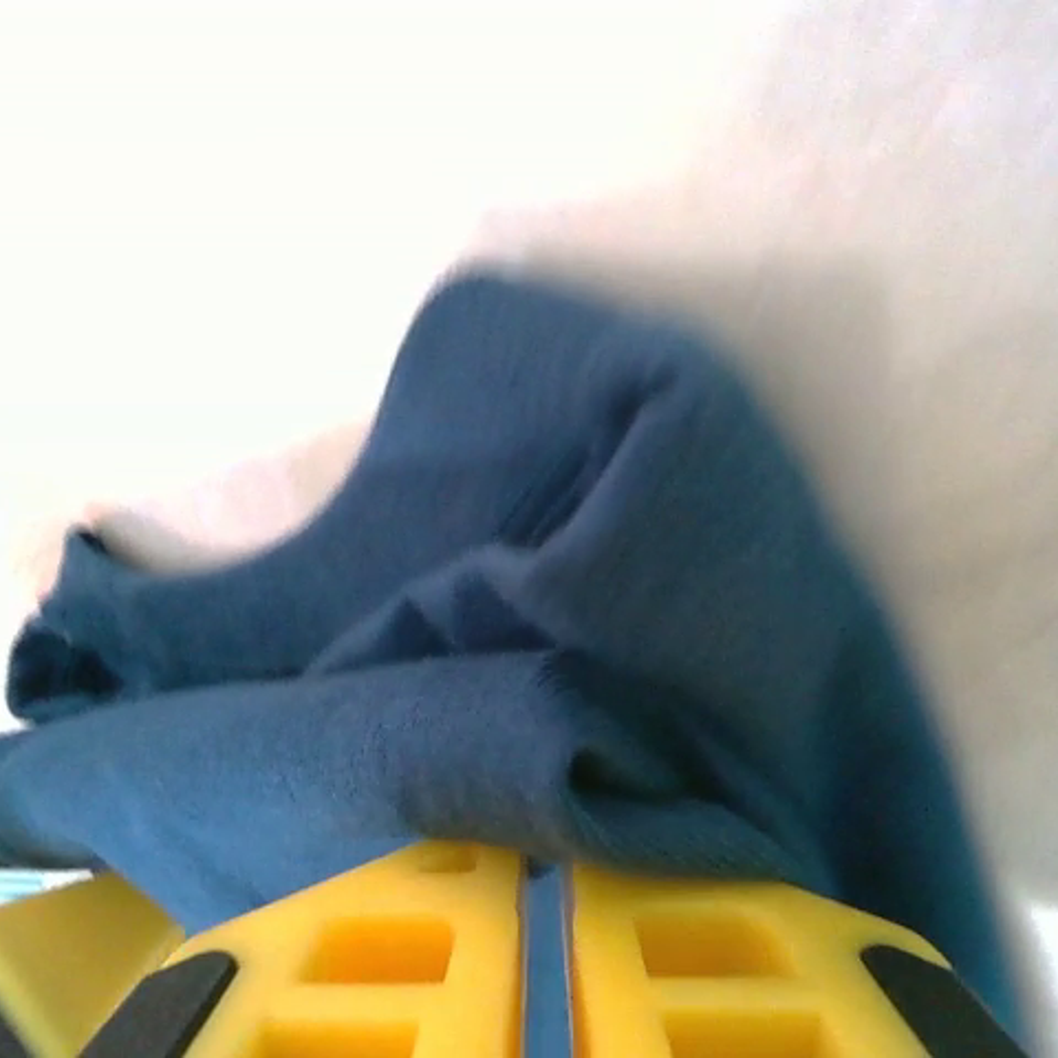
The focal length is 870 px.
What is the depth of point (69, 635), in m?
0.20
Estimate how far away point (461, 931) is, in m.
0.07
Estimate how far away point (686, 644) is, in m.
0.08
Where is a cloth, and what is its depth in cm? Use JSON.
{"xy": [574, 627], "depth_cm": 8.3}
